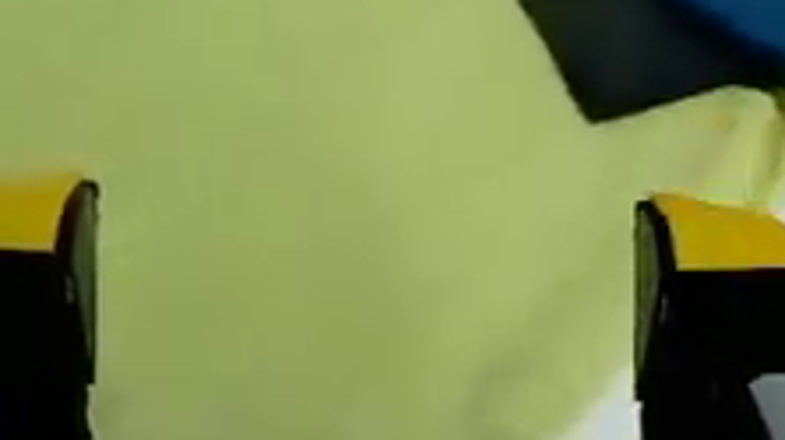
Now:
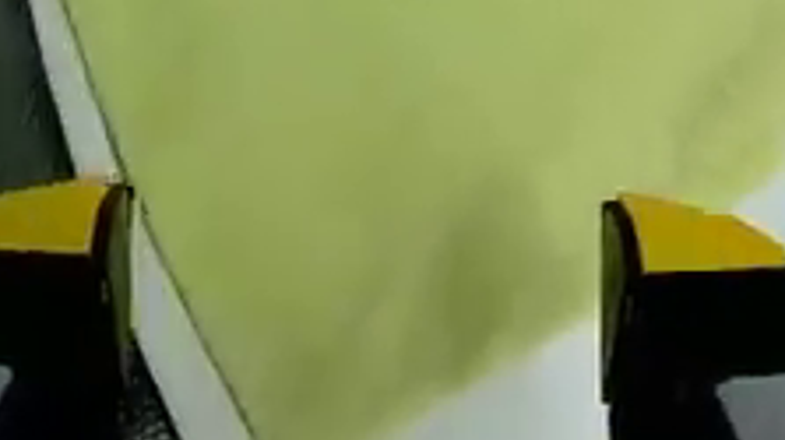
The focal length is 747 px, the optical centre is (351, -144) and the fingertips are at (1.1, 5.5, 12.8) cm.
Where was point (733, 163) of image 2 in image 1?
[533, 428]
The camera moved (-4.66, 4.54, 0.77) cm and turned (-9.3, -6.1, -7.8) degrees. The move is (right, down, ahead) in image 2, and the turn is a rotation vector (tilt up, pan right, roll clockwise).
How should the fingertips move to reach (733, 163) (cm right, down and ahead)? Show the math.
Match in image 1: (533, 428)
Lens distortion: too large to triangulate
Depth ≈ 14.5 cm
Right of the camera ≈ 8.8 cm
Down from the camera ≈ 7.1 cm
From the fingertips = (right, down, depth) − fingertips = (8.8, 7.1, 14.5) − (1.1, 5.5, 12.8) = (7.7, 1.6, 1.7) cm
Between the fingers? no
